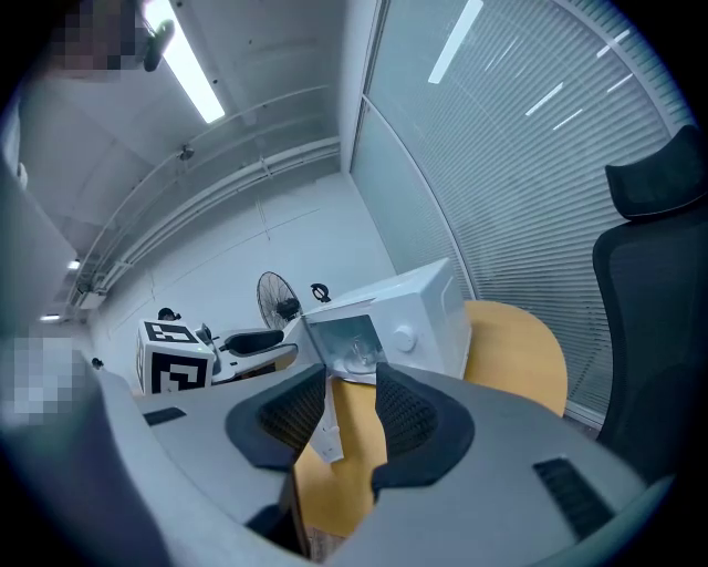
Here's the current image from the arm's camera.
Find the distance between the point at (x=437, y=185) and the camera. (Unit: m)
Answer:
0.83 m
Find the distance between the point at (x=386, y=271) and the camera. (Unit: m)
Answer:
2.00 m
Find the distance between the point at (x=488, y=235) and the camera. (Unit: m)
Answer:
0.67 m
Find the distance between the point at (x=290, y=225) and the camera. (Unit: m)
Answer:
2.06 m
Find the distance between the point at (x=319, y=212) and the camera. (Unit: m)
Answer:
2.08 m
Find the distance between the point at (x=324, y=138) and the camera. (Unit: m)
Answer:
1.65 m
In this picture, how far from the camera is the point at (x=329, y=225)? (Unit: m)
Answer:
2.06 m
